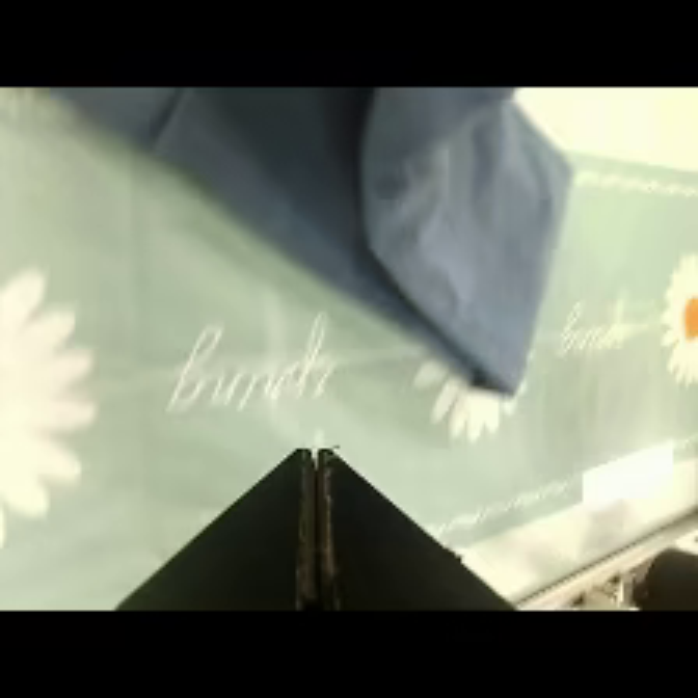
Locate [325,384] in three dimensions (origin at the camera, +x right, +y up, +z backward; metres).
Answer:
(0.000, -0.012, -0.382)

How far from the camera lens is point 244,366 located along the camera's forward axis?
0.348 metres

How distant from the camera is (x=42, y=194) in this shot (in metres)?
0.283

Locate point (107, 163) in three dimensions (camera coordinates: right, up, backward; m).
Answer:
(-0.087, 0.079, -0.300)

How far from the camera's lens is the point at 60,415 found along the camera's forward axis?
29.1cm

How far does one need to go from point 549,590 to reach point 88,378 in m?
0.380

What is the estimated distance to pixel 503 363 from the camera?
0.481 m

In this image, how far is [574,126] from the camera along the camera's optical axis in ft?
1.712

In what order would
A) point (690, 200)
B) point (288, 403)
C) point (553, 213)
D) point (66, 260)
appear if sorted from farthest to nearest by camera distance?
point (690, 200)
point (553, 213)
point (288, 403)
point (66, 260)

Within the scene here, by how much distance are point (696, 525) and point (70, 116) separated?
0.631 m

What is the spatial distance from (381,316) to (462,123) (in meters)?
0.133

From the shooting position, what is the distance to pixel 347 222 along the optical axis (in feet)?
1.269

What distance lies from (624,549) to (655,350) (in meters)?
0.165

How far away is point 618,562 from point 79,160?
0.498m

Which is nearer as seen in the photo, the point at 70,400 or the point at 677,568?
the point at 70,400

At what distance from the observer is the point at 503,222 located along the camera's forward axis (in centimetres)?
47.4

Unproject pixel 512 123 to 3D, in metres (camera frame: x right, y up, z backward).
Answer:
(0.119, 0.151, -0.476)

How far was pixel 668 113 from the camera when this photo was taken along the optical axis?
0.609 meters

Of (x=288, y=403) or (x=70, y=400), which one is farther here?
(x=288, y=403)

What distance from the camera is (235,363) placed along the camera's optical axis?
344 mm

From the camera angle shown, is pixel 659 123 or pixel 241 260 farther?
pixel 659 123

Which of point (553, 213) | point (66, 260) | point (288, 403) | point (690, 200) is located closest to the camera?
point (66, 260)

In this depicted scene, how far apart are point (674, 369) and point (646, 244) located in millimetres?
119
